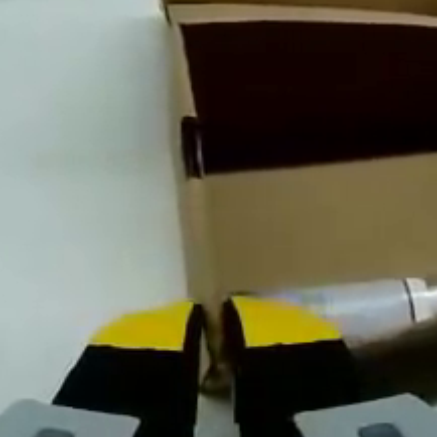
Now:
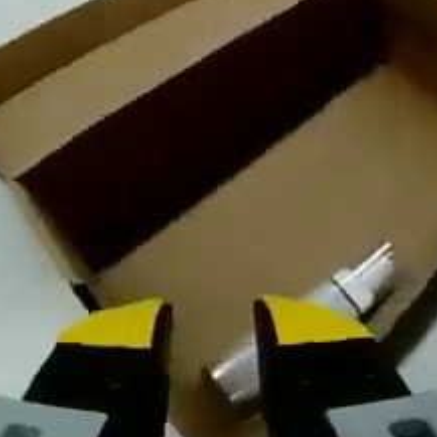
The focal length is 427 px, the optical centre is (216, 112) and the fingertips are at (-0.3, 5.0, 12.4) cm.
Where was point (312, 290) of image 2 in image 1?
[381, 284]
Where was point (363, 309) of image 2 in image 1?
[417, 324]
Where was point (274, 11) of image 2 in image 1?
out of view
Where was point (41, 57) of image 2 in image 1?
out of view
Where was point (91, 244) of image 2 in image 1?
[211, 143]
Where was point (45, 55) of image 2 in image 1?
out of view
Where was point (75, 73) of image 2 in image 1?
[259, 8]
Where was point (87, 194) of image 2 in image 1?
[231, 94]
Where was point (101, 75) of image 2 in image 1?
[285, 10]
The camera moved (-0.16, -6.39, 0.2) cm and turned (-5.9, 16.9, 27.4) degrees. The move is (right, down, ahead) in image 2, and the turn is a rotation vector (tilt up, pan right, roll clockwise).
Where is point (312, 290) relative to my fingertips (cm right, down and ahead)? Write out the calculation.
Same point in image 1: (381, 284)
Lens distortion: noticeable, but triangulation still works here
With the camera's turn undone = (381, 284) rotated by (5.9, -16.9, -27.4) degrees = (292, 168)
Parallax in y = 168 - 290 = -122 px
Pixels from centre = 168 - 112 = 56 px
Depth = (focal length · move down - pixels from centre · move ahead) / parallax = (427 · (-6.39) - 56 · 0.2) / (-122) = (-2728.53 - 11.2) / (-122) = -2739.73 / (-122) = 22.5 cm
Right of the camera ≈ 5.5 cm
Down from the camera ≈ 10.2 cm
From the fingertips = (right, down, depth) - fingertips = (5.5, 10.2, 22.5) - (-0.3, 5.0, 12.4) = (5.8, 5.2, 10.1) cm
Would closing now pinch that exact spot? no
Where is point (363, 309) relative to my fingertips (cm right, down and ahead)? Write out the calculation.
Same point in image 1: (417, 324)
Lens distortion: too large to triangulate
Estimated depth ≈ 19.2 cm
Right of the camera ≈ 7.5 cm
Down from the camera ≈ 10.1 cm
From the fingertips = (right, down, depth) - fingertips = (7.5, 10.1, 19.2) - (-0.3, 5.0, 12.4) = (7.8, 5.1, 6.8) cm
Would closing now pinch that exact spot? no
